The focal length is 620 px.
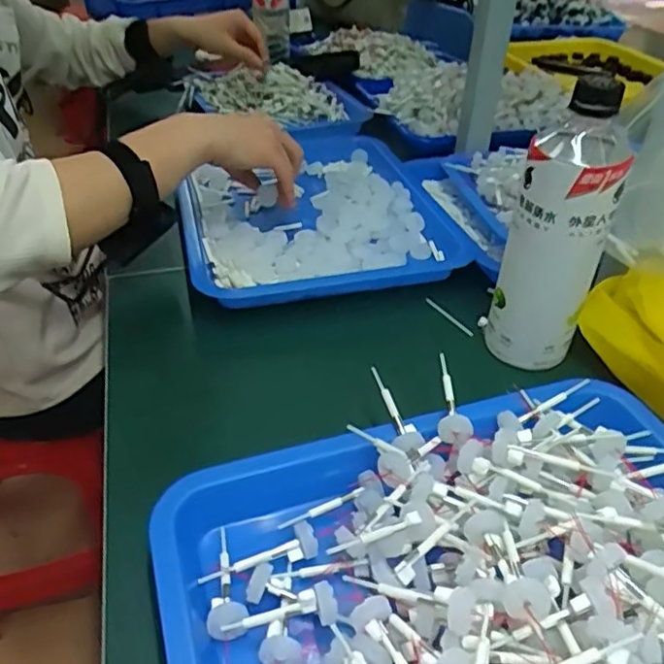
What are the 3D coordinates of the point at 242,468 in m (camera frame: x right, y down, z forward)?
(-0.055, 0.084, 0.379)

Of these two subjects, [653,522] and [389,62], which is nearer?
[653,522]

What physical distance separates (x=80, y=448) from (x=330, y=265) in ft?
1.72

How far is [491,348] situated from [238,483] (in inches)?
9.71

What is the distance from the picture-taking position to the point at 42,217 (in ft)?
1.42

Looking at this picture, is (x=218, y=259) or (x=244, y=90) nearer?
(x=218, y=259)

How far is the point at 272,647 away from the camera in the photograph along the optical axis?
0.994ft

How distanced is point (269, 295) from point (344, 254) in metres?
0.10

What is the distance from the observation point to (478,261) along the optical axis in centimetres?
57.6

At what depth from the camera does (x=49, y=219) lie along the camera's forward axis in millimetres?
434

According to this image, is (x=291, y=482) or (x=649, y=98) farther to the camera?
(x=649, y=98)

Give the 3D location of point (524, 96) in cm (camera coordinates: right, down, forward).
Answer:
(26.9, -32.8, 86.2)

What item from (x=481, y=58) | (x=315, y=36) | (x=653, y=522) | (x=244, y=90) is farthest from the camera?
(x=315, y=36)

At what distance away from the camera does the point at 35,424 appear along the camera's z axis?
84.5 centimetres

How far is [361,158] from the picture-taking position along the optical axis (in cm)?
81.2

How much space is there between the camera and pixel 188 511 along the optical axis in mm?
359

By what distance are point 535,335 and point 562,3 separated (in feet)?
4.20

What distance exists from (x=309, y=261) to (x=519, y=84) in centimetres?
48.5

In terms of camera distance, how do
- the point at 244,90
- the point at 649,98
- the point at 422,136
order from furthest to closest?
the point at 244,90 → the point at 422,136 → the point at 649,98

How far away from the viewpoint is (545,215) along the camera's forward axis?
422 mm

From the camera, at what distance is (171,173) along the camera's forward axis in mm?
597

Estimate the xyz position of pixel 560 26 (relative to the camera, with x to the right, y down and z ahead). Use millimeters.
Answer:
(511, -683, 1383)

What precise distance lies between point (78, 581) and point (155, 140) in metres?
0.79
